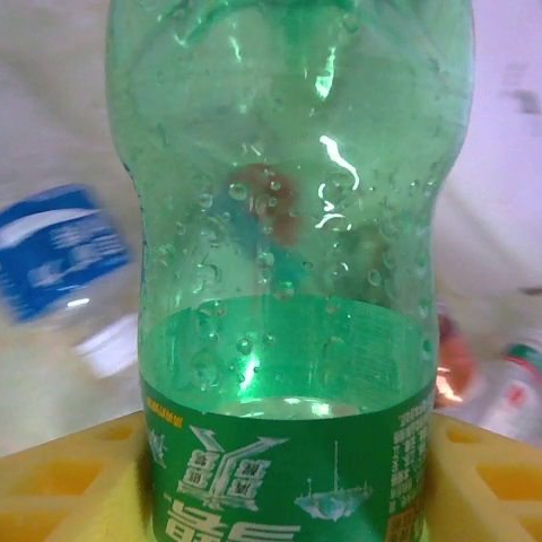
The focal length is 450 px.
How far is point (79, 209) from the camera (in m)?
0.207
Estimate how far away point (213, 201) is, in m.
0.072
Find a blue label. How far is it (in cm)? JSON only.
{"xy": [47, 245], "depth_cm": 19.4}
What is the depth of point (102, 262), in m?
0.206
